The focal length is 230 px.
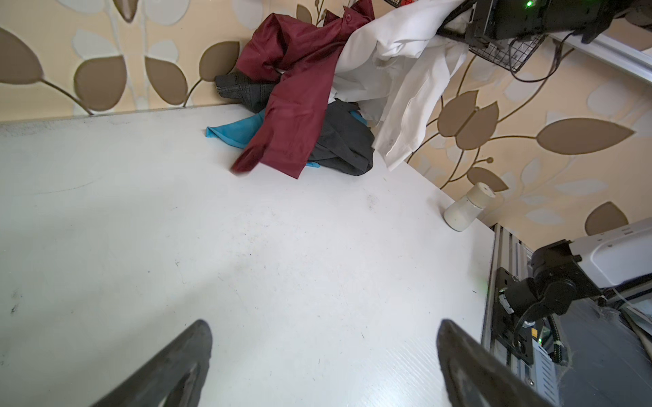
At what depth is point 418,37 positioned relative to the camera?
34.6 centimetres

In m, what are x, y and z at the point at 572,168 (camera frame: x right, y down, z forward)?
(0.604, -0.078, 0.554)

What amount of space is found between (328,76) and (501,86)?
0.478 metres

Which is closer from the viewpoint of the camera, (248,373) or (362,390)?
(248,373)

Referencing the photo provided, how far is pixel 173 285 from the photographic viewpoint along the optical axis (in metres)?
0.266

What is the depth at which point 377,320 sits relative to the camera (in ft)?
1.093

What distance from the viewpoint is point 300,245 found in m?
0.369

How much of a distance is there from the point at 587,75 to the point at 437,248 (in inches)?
18.74

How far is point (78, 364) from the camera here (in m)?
0.199

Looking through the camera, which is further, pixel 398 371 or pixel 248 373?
pixel 398 371

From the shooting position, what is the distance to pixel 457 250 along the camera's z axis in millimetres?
519

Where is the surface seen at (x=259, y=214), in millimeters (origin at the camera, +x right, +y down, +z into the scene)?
(-109, 18, 380)

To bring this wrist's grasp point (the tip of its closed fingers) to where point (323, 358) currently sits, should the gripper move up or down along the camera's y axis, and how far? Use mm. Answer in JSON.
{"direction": "down", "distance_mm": 125}

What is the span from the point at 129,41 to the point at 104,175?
227mm

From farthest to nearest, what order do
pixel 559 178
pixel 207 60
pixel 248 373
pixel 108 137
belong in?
1. pixel 559 178
2. pixel 207 60
3. pixel 108 137
4. pixel 248 373

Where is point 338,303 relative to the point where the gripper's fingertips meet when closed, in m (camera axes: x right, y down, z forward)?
(0.019, 0.085, 0.234)

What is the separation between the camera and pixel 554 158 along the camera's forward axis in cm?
56.7

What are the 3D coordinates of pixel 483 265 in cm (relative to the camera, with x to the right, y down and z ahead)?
(35.9, 13.4, 51.7)

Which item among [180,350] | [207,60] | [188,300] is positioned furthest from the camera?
[207,60]

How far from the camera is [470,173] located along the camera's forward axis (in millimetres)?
686

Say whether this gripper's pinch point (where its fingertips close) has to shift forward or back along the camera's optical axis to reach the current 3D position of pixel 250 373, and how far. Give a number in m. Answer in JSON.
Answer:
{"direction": "forward", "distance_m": 0.145}

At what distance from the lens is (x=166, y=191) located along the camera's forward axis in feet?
1.133

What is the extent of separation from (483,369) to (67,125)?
0.555 meters

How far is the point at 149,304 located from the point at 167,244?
0.237 ft

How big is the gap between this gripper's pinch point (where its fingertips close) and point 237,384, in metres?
0.202
